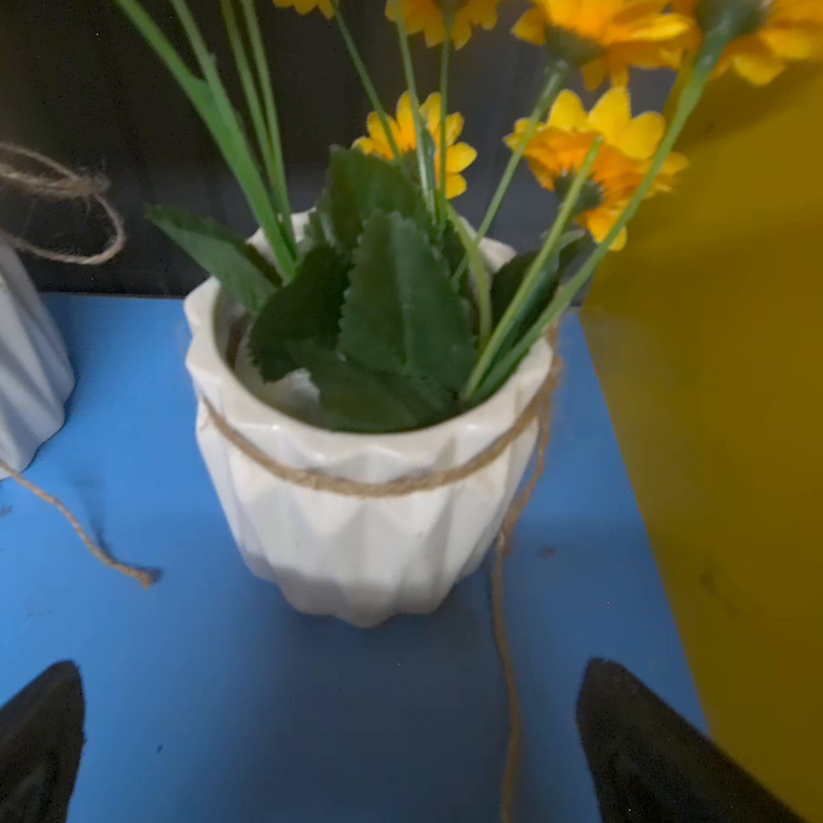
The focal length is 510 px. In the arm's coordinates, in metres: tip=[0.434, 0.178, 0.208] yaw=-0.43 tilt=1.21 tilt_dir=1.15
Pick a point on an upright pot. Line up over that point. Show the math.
Upright pot: pixel (367, 536)
Going straight down, the gripper lands at: (348, 761)
Error right in the picture ~ 0.004 m
Error up in the picture ~ 0.032 m
Picture right, in the arm's axes = (cos(yaw), sin(yaw)) = (cos(-0.43), sin(-0.43)) = (0.909, -0.417)
Picture up, in the arm's axes = (-sin(yaw), cos(yaw)) = (0.417, 0.909)
Move = error right * picture right + error up * picture up = 0.004 * (0.909, -0.417) + 0.032 * (0.417, 0.909) = (0.017, 0.027) m
New position = tip + move = (0.434, 0.178) + (0.017, 0.027) = (0.451, 0.205) m
Length of the move = sqrt(0.017**2 + 0.027**2) = 0.032 m
Already lined up (within 0.02 m)? 0.032 >= 0.02, so no
